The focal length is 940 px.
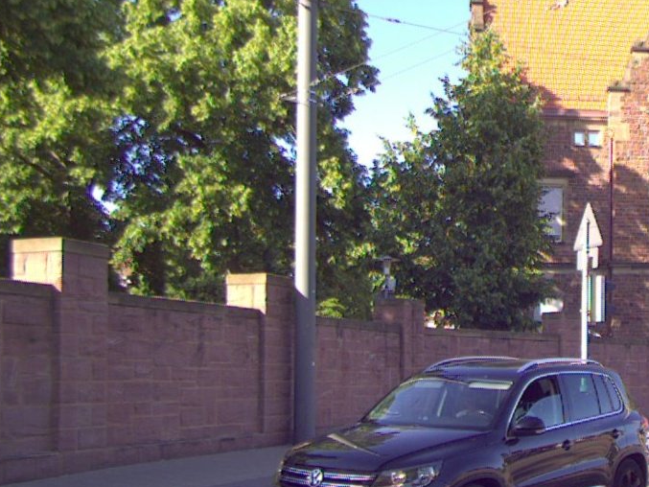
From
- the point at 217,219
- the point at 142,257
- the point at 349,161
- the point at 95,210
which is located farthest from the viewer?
the point at 142,257

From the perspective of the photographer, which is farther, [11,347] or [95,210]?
[95,210]

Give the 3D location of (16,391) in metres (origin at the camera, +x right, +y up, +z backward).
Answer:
(-3.42, -1.66, -11.55)

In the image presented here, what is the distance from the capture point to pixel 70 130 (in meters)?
35.8

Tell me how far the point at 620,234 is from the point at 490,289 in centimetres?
1968

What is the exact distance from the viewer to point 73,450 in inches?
473

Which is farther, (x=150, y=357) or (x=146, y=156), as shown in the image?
(x=146, y=156)

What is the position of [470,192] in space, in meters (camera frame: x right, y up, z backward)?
(3.77, 1.28, -24.44)

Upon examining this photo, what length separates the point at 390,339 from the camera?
63.3 ft

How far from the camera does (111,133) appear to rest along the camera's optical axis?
131ft

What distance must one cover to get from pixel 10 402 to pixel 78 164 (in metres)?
21.7

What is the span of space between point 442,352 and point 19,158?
68.6ft

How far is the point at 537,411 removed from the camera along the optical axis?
8.77 m

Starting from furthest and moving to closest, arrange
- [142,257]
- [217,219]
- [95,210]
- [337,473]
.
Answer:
1. [142,257]
2. [95,210]
3. [217,219]
4. [337,473]

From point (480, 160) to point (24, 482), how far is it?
17.9m

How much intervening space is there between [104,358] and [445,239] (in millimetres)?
13125

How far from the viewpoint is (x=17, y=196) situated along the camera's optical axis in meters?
34.3

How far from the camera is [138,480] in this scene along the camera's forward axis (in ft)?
36.0

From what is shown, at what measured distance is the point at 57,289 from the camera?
12.0 meters

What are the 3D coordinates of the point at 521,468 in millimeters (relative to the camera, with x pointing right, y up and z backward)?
(1651, -1807, -7690)

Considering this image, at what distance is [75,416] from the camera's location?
12072 millimetres

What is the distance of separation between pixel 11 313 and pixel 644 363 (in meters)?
17.0
